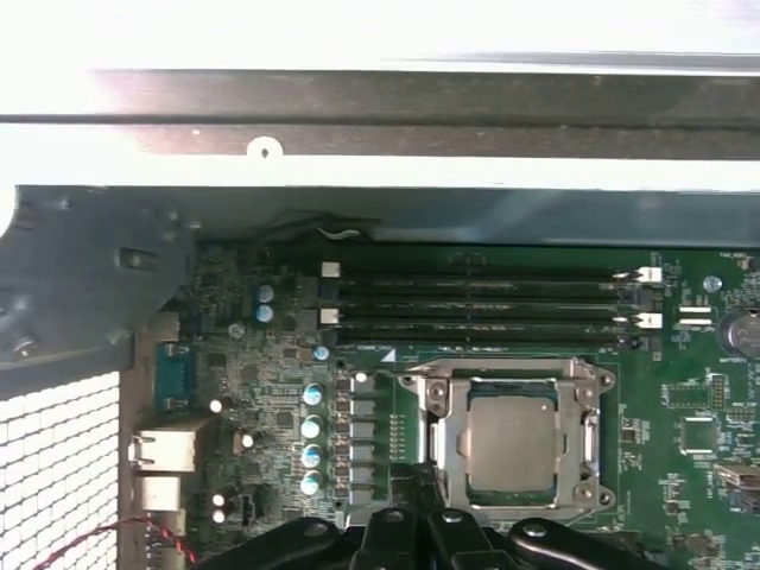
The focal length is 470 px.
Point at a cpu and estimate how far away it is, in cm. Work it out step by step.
Location: (512, 442)
Edge pixels: (508, 396), (508, 492)
Size in the image = 492 - 396 = 96 px
Real size ≈ 4.4 cm
Depth = focal length × real size / size in the image = 470 × 4.4 / 96 = 21.5 cm
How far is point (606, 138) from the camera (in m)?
0.07
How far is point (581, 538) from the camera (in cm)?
10.0
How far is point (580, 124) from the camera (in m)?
0.07
